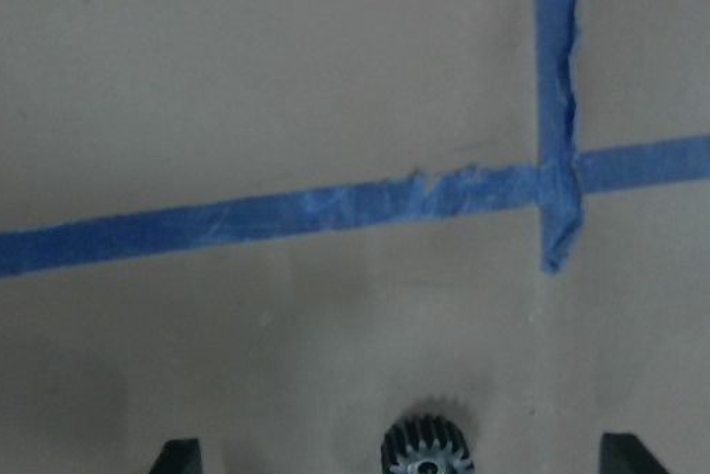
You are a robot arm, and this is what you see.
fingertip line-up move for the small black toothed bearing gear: 8 millimeters right, 2 millimeters down.
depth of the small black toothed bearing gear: 159 millimeters.
